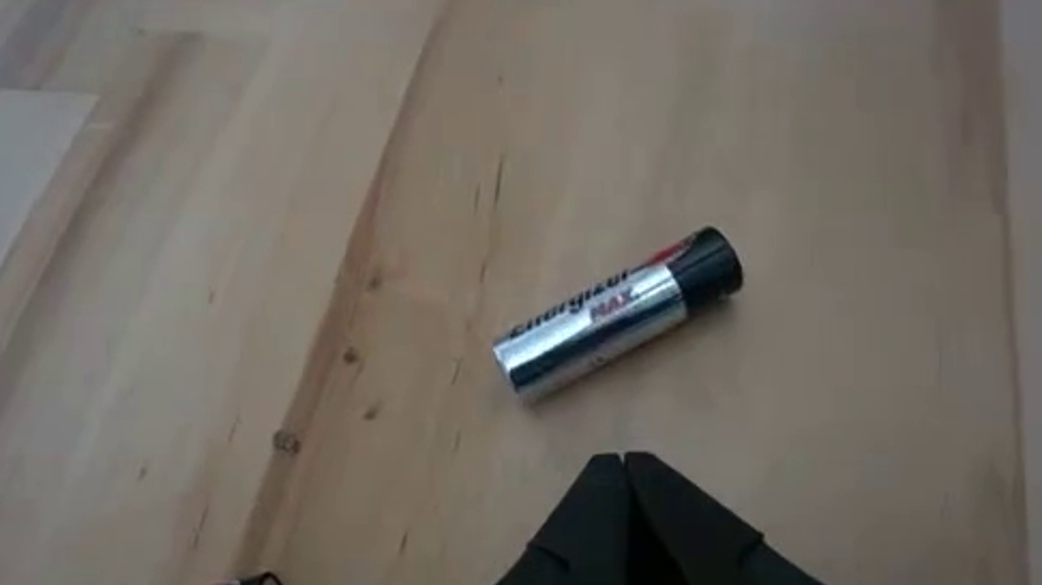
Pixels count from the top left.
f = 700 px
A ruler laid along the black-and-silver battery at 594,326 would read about 5.0 centimetres.
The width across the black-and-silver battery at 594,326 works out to 1.4 centimetres.
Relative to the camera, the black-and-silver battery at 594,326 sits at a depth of 13.2 centimetres.
